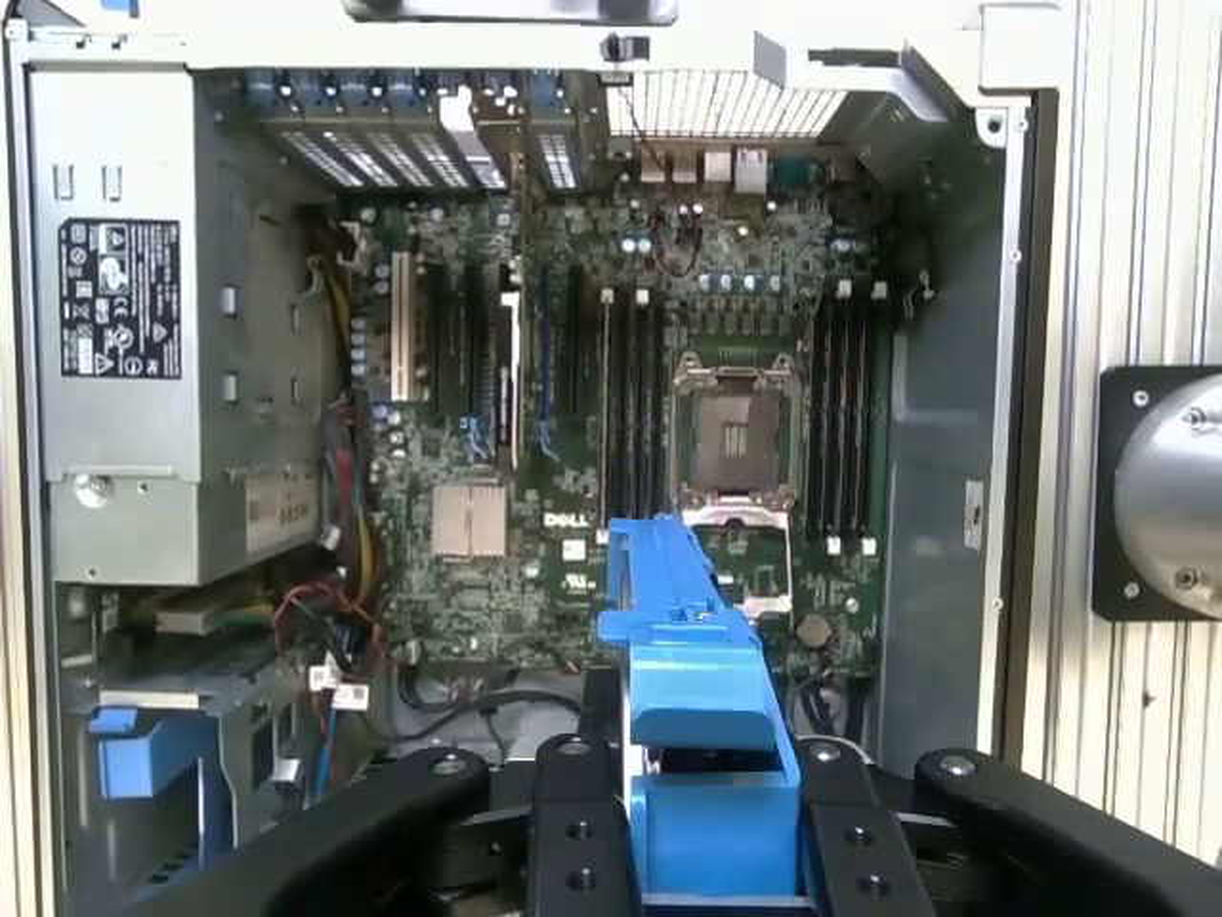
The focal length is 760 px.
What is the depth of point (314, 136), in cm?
35.8
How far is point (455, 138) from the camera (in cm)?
36.1
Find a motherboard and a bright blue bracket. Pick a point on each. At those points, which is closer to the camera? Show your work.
Motherboard: at (634, 352), depth ~ 44.9 cm
Bright blue bracket: at (715, 835), depth ~ 9.9 cm
Compare the depths: 9.9 < 44.9
Closer to the camera: bright blue bracket
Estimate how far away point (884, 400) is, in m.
0.452
